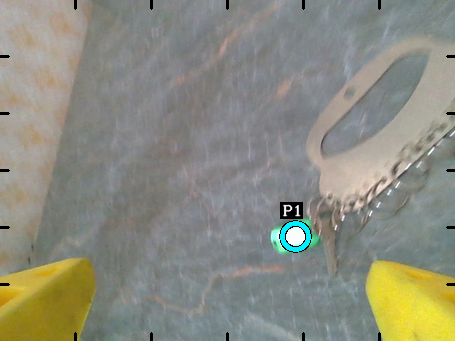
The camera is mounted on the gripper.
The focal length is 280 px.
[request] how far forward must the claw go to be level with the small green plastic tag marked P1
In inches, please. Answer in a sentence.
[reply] The forward offset of the small green plastic tag marked P1 from the gripper's fingertips along the gripper's axis is 4.0 in.
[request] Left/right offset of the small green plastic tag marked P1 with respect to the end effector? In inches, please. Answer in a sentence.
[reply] The horizontal offset in the image from the tool tip to the small green plastic tag marked P1 is 2.0 in right.
